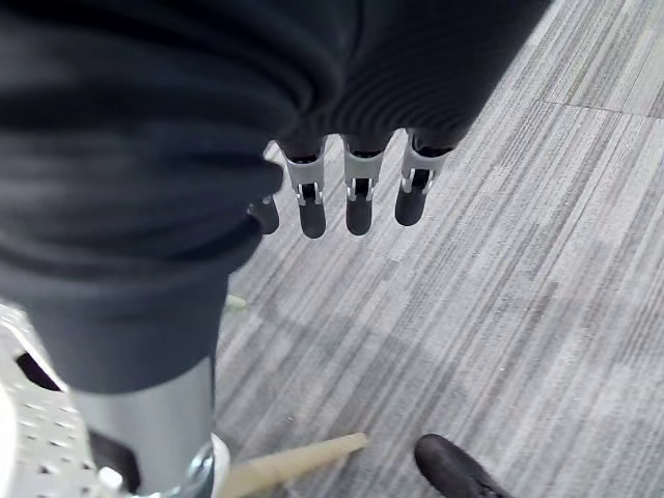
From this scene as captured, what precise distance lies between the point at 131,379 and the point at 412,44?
3.61 inches

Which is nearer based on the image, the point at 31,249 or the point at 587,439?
the point at 31,249

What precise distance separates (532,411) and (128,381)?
0.60m

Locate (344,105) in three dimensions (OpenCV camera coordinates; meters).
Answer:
(0.007, -0.039, 0.080)

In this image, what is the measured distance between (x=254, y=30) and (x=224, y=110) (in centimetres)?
1.2

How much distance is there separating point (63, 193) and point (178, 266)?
21 millimetres

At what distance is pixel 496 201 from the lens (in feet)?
2.05

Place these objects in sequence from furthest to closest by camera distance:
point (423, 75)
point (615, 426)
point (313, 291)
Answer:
1. point (313, 291)
2. point (615, 426)
3. point (423, 75)

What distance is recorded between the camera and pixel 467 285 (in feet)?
1.92

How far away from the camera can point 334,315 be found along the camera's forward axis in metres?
0.63

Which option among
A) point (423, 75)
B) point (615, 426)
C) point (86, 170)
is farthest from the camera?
point (615, 426)

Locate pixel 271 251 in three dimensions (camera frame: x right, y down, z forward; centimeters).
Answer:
(-10.1, -3.0, 73.4)

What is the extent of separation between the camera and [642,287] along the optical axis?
510 millimetres

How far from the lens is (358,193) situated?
17.6cm

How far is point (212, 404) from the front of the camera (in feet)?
0.34

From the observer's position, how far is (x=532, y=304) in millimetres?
548

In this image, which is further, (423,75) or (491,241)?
(491,241)

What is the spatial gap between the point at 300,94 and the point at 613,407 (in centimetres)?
63.9

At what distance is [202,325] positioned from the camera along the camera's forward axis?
7.7 centimetres

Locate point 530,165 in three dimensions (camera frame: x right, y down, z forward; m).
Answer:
(0.409, -0.190, 0.627)

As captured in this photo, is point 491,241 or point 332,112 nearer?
point 332,112

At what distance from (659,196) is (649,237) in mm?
79

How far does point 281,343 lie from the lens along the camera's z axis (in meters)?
0.64
